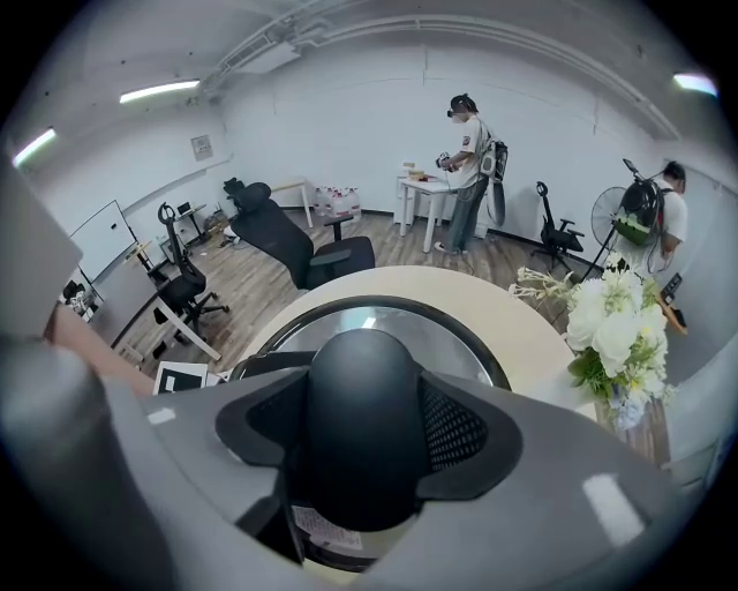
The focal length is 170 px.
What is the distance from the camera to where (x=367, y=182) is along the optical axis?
264.8cm

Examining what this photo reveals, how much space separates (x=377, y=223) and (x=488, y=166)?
182.1cm

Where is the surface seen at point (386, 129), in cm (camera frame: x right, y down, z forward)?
(28.8, -230.5, 200.0)

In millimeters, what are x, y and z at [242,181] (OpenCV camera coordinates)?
(-3208, -2748, 3497)

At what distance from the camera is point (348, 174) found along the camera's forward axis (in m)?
2.655

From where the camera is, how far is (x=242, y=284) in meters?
1.834

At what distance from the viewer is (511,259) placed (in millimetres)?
1945

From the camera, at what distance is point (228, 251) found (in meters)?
2.490

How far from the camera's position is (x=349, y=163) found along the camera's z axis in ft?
8.258

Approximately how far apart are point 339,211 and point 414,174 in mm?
1329

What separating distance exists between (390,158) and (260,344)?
113.82 inches

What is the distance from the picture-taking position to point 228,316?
4.876 ft

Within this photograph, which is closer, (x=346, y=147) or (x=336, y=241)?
(x=336, y=241)

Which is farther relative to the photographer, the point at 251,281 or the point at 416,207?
the point at 416,207

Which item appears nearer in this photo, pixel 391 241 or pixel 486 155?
pixel 486 155

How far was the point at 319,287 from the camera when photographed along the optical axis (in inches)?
24.03

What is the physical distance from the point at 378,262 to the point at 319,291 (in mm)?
1453

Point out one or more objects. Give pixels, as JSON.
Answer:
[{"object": "lid handle", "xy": [362, 427]}]
